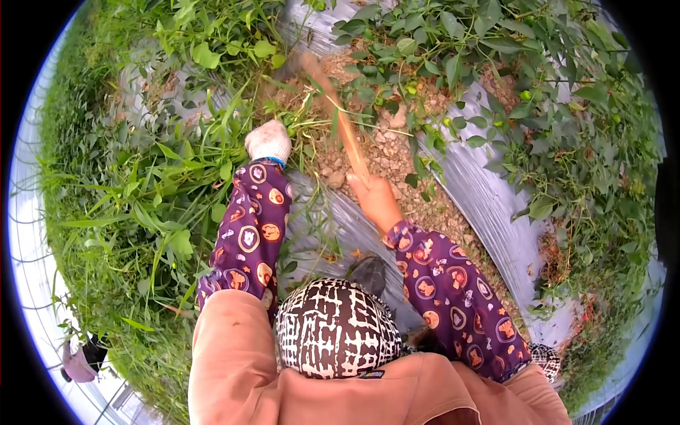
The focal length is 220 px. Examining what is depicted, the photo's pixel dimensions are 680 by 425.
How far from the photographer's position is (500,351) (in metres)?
0.164

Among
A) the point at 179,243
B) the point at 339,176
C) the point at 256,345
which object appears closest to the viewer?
the point at 256,345

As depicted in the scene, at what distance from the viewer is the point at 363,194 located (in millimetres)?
401

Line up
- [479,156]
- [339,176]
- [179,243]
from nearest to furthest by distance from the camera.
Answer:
[179,243]
[479,156]
[339,176]

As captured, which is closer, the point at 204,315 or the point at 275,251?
the point at 204,315

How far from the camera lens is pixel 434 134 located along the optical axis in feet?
1.303

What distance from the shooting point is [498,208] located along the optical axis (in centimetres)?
43.2

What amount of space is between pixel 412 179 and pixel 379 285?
11.04 inches

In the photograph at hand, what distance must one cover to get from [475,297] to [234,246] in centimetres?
32.9

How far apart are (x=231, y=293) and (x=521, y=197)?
0.617 metres

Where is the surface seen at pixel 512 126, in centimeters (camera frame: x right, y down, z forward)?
(38.4, -19.7, 34.9)

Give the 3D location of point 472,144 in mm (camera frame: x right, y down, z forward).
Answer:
(243, -128, 336)

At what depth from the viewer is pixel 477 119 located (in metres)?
0.378

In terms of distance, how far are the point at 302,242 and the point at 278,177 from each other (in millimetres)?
206

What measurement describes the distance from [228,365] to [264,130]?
16.98 inches

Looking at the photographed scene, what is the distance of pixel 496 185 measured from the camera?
16.21 inches

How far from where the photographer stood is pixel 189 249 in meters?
0.303

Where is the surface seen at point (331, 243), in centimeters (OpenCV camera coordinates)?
(-2.3, 7.1, 51.0)

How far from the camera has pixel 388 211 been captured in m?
0.381

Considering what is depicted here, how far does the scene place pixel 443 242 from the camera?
1.040 feet

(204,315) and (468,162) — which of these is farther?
(468,162)

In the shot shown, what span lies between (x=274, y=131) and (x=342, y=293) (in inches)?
14.76
